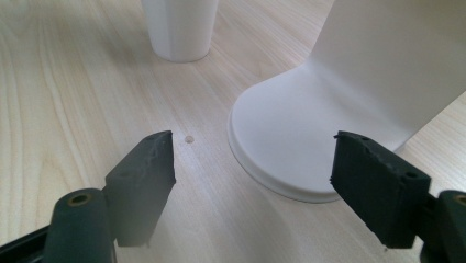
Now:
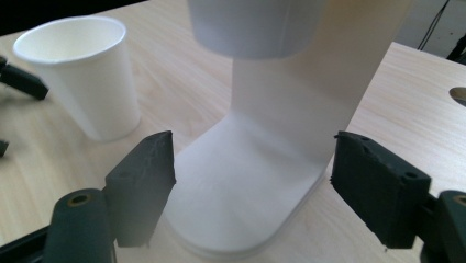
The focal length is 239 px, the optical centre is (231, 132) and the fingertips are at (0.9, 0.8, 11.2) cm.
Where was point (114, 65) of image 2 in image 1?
out of view
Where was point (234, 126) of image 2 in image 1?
[311, 75]
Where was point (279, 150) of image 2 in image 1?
[360, 107]
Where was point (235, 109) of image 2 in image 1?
[317, 57]
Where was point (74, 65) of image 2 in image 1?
out of view
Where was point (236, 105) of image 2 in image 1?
[319, 54]
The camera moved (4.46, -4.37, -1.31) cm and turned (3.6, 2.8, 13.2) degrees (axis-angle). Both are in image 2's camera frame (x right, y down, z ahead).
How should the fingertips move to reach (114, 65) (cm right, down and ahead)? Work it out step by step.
In image 1: out of view, so can't triangulate
Estimated depth: about 18.2 cm
Right of the camera = (x - centre x) * depth / focal length = (114 - 231) * 18.2 / 239 = -8.9 cm
Down from the camera = (y - centre y) * depth / focal length = (65 - 132) * 18.2 / 239 = -5.1 cm
Offset = (right, down, depth) - fingertips = (-8.9, -5.1, 18.2) - (0.9, 0.8, 11.2) = (-9.8, -5.9, 7.0) cm
Between the fingers? no
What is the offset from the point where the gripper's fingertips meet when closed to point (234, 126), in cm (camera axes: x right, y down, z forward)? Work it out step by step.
In image 1: (311, 75)
Lens distortion: small
Without the rotation = (311, 75) rotated by (-3.6, -2.8, -13.2) degrees = (284, 76)
Disparity in x = 284 - 234 = 50 px
Pixels from centre = 284 - 231 = 53 px
Depth = (focal length * move right - pixels from centre * move ahead) / disparity = (239 * 4.46 - 53 * (-1.31)) / 50 = (1065.94 - (-69.43)) / 50 = 1135.37 / 50 = 22.7 cm
Right of the camera = (x - centre x) * depth / focal length = (234 - 231) * 22.7 / 239 = 0.3 cm
Down from the camera = (y - centre y) * depth / focal length = (126 - 132) * 22.7 / 239 = -0.6 cm
Offset = (right, down, depth) - fingertips = (0.3, -0.6, 22.7) - (0.9, 0.8, 11.2) = (-0.6, -1.4, 11.5) cm
Between the fingers? no
